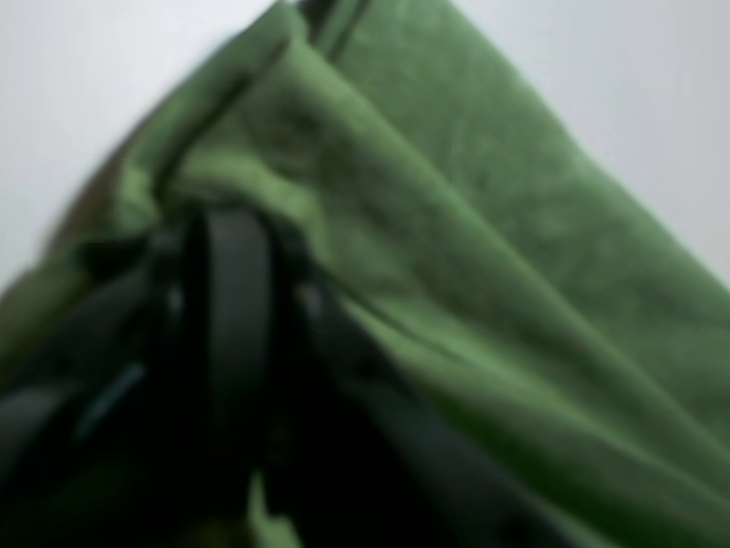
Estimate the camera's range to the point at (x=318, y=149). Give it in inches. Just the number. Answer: 5
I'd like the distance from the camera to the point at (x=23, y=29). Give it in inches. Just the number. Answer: 4
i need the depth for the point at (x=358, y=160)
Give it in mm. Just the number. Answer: 138
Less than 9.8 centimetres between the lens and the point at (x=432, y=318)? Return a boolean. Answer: False
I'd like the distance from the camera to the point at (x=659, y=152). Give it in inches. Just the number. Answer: 8
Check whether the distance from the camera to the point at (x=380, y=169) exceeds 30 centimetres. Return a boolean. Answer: False
